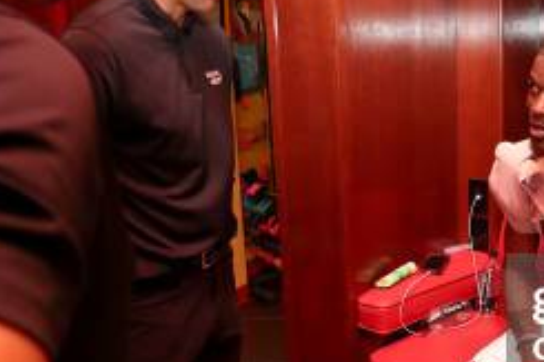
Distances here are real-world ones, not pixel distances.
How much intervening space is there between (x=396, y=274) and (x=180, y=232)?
0.80 meters

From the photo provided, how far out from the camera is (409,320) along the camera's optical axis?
6.20 ft

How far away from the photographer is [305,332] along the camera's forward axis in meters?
2.09

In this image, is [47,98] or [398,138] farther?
[398,138]

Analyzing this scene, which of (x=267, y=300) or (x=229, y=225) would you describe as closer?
(x=229, y=225)

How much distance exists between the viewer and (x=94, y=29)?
1433mm

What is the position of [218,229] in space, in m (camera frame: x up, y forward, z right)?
(-0.11, 1.53, -0.11)

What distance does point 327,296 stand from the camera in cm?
199

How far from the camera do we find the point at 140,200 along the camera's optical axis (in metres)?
1.43

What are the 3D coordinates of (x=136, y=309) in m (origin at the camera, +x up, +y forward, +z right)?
(-0.27, 1.44, -0.27)

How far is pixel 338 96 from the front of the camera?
1822 mm

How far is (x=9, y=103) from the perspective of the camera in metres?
0.39

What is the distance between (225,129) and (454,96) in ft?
3.07

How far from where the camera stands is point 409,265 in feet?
6.64

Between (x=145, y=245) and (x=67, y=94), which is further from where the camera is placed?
(x=145, y=245)

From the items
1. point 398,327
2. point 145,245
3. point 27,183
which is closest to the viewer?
point 27,183

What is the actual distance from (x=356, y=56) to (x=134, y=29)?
66 centimetres

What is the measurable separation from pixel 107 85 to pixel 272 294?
2.70 metres

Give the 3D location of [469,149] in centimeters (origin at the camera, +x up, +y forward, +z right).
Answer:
(11, 217, 69)

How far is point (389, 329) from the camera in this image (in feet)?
6.11

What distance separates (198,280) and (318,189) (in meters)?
0.56

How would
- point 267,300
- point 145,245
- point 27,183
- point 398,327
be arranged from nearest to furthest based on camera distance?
point 27,183 < point 145,245 < point 398,327 < point 267,300

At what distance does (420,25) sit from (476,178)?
566mm
